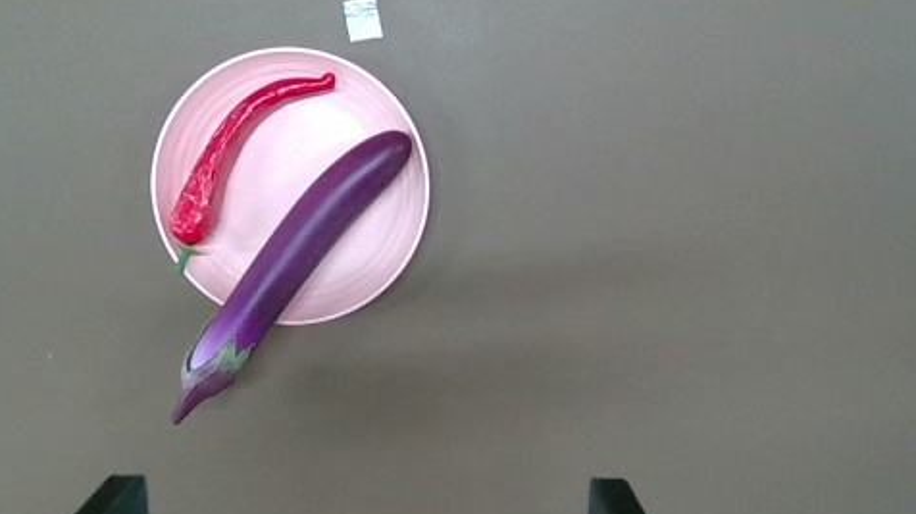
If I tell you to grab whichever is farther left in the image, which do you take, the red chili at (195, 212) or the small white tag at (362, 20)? the red chili
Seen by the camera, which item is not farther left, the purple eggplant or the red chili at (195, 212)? the purple eggplant
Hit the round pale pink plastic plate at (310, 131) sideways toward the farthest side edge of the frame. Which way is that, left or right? right
